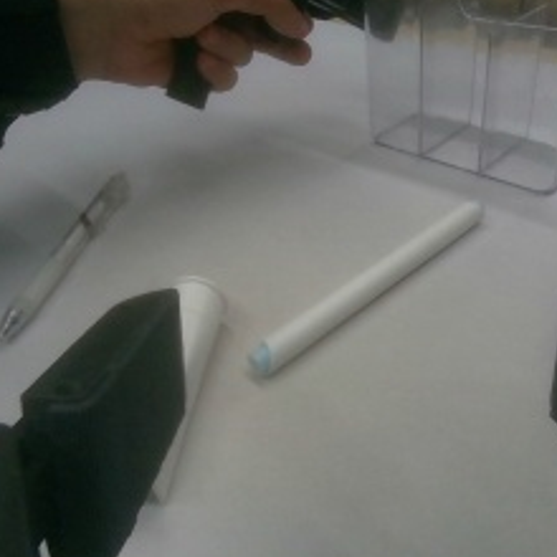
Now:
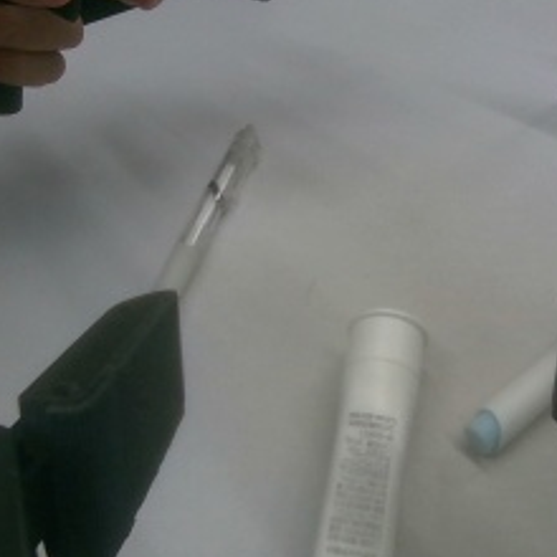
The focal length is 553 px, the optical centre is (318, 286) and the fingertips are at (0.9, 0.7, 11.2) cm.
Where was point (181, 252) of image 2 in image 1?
[48, 265]
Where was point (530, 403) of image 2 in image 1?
[298, 337]
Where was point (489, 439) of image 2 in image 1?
[263, 363]
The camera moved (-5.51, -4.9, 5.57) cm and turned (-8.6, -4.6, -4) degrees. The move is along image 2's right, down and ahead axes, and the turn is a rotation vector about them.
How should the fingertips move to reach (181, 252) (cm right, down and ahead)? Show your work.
In image 1: (48, 265)
Lens distortion: small
Corrected for the turn = (48, 265) rotated by (8.6, 4.6, 4) degrees = (101, 166)
Parallax in y = 166 - 252 = -86 px
Pixels from centre = 166 - 286 = -120 px
Depth = (focal length · move down - pixels from centre · move ahead) / parallax = (553 · (-4.9) - (-120) · 5.57) / (-86) = (-2709.7 - (-668.4)) / (-86) = -2041.3 / (-86) = 23.7 cm
Right of the camera = (x - centre x) · depth / focal length = (181 - 318) · 23.7 / 553 = -5.9 cm
Down from the camera = (y - centre y) · depth / focal length = (252 - 286) · 23.7 / 553 = -1.5 cm
From the fingertips = (right, down, depth) - fingertips = (-5.9, -1.5, 23.7) - (0.9, 0.7, 11.2) = (-6.8, -2.2, 12.5) cm
Between the fingers? no
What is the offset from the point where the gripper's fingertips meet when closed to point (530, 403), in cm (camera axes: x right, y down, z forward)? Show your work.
In image 1: (298, 337)
Lens distortion: small
Corrected for the turn = (298, 337) rotated by (8.6, 4.6, 4) degrees = (342, 254)
Parallax in x = 342 - 530 = -188 px
Pixels from centre = 342 - 318 = 24 px
Depth = (focal length · move right - pixels from centre · move ahead) / parallax = (553 · (-5.51) - 24 · 5.57) / (-188) = (-3047.03 - 133.68) / (-188) = -3180.71 / (-188) = 16.9 cm
Right of the camera = (x - centre x) · depth / focal length = (530 - 318) · 16.9 / 553 = 6.5 cm
Down from the camera = (y - centre y) · depth / focal length = (403 - 286) · 16.9 / 553 = 3.6 cm
From the fingertips = (right, down, depth) - fingertips = (6.5, 3.6, 16.9) - (0.9, 0.7, 11.2) = (5.6, 2.9, 5.7) cm
Between the fingers? no
